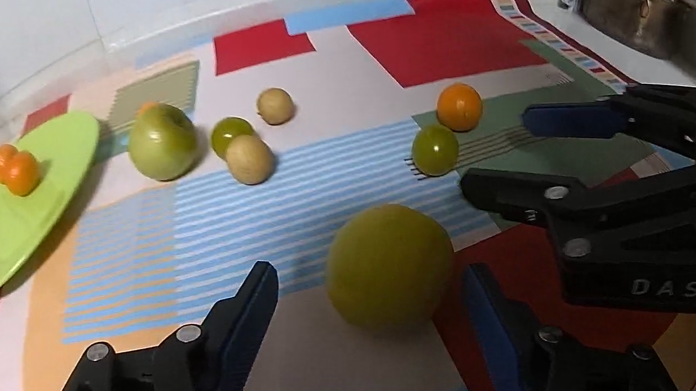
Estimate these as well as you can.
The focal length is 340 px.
Tapping the green apple on its right edge sends it which way, away from the centre or toward the centre of the image?
A. toward the centre B. away from the centre
B.
If I stand where the camera is, which way do I move my hand to go from the large yellow-green fruit at column 388, row 266 to the green apple, right or left?
A. right B. left
B.
Compared with panning right, does panning the camera left carry less or more chance of the small green fruit at column 231, row 134 blocking the middle of the view?
A. less B. more
B.
Would it be wrong to deny that the small green fruit at column 231, row 134 is to the left of the large yellow-green fruit at column 388, row 266, from the camera's perspective?
A. no B. yes
B.
